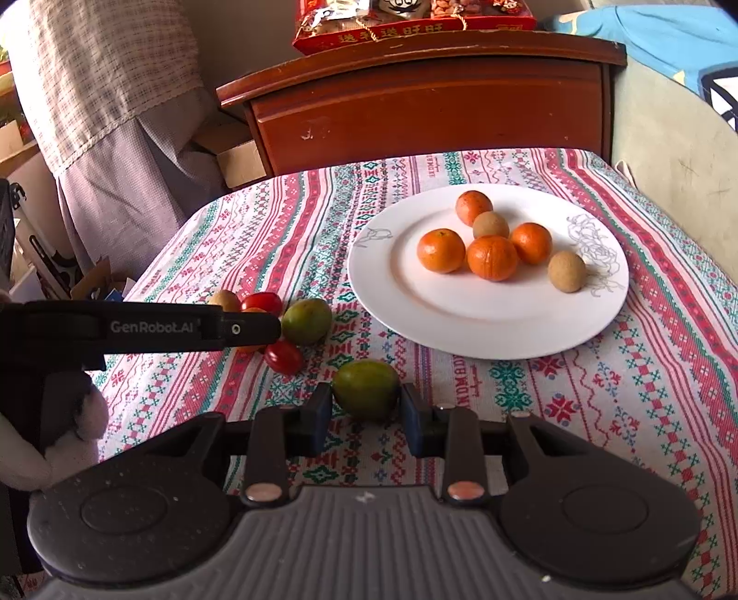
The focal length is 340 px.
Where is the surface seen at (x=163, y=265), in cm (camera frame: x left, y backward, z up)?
(23.8, -35.5, 5.3)

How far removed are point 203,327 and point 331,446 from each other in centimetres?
8.4

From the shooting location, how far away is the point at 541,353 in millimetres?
156

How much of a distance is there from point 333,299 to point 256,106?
0.290 m

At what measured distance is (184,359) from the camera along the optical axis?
23.1cm

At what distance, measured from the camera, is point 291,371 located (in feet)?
0.644

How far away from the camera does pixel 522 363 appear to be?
0.170m

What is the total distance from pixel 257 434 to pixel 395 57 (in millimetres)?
367

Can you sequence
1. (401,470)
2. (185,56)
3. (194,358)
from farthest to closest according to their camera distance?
(185,56) → (194,358) → (401,470)

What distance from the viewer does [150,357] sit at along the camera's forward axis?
239mm

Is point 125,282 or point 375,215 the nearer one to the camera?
point 375,215

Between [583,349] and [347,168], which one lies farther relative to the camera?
[347,168]

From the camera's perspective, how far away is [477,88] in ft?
1.011

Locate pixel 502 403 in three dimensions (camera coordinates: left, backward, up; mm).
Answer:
(-67, -154, -45)

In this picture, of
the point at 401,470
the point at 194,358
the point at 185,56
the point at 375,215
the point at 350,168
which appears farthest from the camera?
the point at 185,56

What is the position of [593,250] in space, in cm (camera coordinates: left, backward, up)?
(-16.7, -20.7, 4.4)

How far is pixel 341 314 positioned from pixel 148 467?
178 millimetres

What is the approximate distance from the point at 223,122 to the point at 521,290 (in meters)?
0.739

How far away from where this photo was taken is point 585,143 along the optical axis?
0.324 m

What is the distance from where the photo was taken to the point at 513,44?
0.254m

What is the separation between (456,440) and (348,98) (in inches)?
14.92

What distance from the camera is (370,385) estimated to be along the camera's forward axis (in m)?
0.137

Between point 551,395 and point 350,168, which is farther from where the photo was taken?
point 350,168
